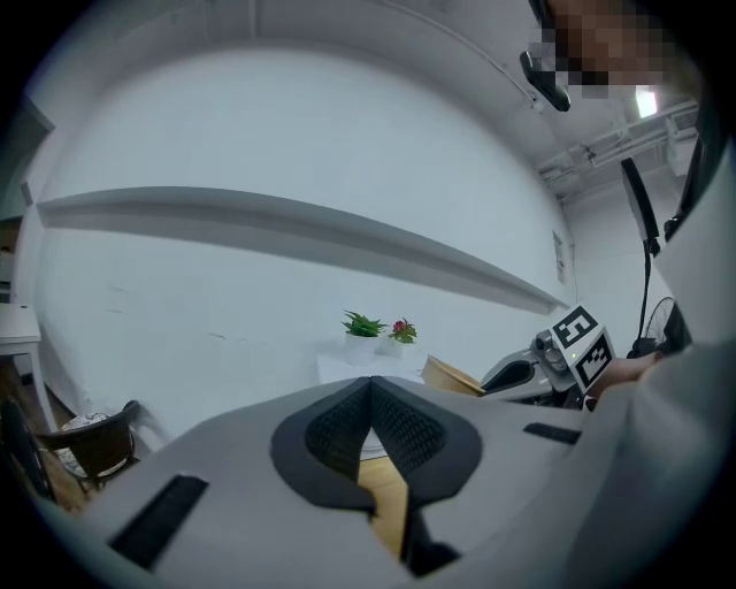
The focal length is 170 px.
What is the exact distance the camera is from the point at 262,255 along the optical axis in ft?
1.98

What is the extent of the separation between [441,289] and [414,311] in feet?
0.66

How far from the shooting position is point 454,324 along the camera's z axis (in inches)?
34.87

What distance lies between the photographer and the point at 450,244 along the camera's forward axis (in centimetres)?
68.7

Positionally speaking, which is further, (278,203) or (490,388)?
(278,203)

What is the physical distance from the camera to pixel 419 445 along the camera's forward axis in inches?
2.44

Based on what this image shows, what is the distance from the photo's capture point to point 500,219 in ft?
2.79

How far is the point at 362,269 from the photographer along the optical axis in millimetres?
730

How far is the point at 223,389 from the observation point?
51.8cm

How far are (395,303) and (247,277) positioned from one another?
61.6 cm

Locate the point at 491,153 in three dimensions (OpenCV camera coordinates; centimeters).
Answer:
(92.2, -105.7, 92.0)

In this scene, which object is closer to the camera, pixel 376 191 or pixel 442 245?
pixel 376 191

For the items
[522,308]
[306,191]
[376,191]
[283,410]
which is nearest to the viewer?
[283,410]

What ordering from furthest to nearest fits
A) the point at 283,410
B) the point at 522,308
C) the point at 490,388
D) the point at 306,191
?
the point at 522,308
the point at 306,191
the point at 490,388
the point at 283,410

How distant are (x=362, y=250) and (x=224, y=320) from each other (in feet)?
2.04

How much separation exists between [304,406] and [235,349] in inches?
27.29

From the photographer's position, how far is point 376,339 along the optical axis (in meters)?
0.55

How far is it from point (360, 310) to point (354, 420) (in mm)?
633

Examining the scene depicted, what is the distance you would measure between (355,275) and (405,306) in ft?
0.88

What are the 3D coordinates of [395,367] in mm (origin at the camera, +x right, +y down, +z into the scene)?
(89, 248, 556)

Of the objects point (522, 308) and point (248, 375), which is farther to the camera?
point (522, 308)

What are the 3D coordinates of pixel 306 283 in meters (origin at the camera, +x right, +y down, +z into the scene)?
(-0.242, -0.042, 0.654)

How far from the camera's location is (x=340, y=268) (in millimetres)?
701
